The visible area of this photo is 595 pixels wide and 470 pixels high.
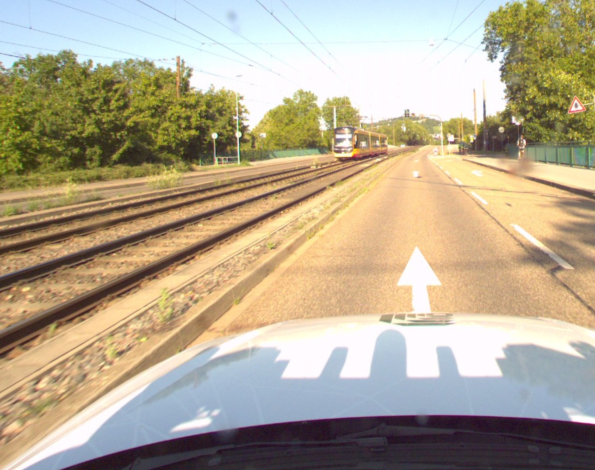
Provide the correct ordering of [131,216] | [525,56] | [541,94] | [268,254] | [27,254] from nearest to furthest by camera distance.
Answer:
[268,254], [27,254], [131,216], [541,94], [525,56]

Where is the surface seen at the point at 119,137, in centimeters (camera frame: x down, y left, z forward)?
(-558, 964, 2784)

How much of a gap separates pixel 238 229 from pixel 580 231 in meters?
6.14

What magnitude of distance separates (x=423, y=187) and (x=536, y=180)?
189 inches

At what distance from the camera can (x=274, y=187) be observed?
18.8 meters

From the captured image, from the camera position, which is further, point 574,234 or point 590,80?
point 590,80

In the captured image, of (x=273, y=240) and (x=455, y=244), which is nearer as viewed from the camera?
(x=455, y=244)

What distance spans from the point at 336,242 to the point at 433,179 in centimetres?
1288

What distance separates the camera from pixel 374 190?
15202 mm

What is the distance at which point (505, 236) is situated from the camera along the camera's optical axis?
6903 millimetres

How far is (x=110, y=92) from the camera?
2731 centimetres

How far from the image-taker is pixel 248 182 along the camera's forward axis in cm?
2239

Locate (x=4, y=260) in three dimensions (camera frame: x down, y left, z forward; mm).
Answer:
(259, 4242, 8324)

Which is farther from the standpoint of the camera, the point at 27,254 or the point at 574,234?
the point at 27,254

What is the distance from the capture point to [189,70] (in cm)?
4890

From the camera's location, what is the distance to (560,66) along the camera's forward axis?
107ft

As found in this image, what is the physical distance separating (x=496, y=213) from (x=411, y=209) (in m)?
2.00

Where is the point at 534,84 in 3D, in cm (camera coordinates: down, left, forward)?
(-1074, -1749, 2936)

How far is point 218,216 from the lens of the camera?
1125 centimetres

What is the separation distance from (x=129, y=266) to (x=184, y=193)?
1012 centimetres

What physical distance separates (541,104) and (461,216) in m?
25.2

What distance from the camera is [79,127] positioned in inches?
1024

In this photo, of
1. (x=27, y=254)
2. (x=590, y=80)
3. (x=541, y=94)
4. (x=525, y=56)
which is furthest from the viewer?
(x=525, y=56)
